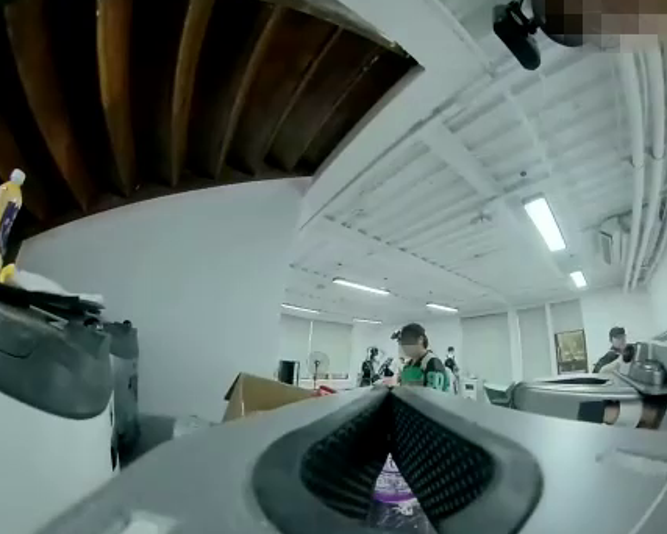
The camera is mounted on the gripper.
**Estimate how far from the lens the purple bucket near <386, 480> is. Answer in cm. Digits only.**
31.1

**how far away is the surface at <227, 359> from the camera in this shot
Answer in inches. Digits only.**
54.8

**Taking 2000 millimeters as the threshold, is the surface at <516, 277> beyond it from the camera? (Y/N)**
Y

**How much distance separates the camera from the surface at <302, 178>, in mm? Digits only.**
1949

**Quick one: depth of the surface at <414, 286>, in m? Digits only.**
4.380

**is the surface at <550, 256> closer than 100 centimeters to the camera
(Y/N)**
N

